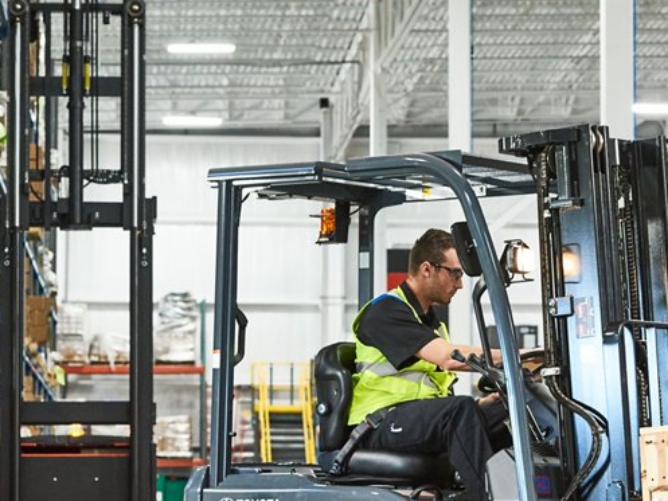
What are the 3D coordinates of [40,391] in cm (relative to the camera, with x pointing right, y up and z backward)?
(-317, -154, -2279)

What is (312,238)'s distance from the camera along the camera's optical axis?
1562 inches

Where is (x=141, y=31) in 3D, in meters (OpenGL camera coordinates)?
(-1.15, 1.32, -12.51)

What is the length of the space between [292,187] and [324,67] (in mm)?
28357

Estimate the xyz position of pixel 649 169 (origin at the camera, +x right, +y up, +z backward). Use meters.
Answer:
(1.21, 0.31, -7.83)

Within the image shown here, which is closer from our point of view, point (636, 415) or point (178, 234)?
point (636, 415)

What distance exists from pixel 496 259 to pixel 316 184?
104 centimetres

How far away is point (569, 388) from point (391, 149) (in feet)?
101

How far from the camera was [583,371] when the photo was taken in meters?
7.56

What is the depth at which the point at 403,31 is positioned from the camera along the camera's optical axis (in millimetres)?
29072

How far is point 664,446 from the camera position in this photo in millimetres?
7094

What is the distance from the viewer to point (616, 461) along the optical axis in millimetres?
7440

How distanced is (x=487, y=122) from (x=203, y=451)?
10227 millimetres

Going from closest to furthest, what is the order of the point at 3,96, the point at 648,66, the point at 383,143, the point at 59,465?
the point at 59,465 < the point at 3,96 < the point at 383,143 < the point at 648,66

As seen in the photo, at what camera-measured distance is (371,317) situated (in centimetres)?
785

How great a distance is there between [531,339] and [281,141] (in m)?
6.42

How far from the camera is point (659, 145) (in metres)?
7.86

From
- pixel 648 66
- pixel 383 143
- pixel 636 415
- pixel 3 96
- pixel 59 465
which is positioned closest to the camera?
pixel 636 415

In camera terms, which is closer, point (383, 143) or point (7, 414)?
point (7, 414)

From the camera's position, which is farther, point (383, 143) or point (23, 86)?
point (383, 143)

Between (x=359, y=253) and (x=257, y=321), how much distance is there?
96.0 feet

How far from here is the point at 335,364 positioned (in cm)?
802

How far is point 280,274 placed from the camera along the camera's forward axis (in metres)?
38.1
